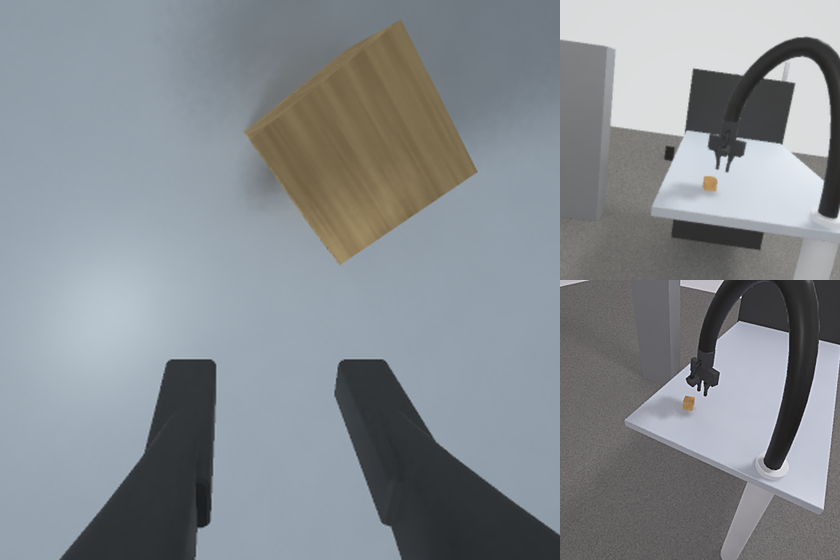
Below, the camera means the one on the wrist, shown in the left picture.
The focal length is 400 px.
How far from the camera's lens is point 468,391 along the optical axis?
165 millimetres

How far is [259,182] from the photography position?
0.12 meters

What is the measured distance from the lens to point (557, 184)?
0.14 meters

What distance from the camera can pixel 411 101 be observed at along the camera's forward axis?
0.09 meters

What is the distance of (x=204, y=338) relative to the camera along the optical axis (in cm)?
14.1

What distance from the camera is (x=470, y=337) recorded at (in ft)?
0.51

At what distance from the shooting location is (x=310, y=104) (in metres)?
0.08

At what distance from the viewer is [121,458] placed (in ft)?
0.52

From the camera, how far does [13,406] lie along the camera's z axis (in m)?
0.14
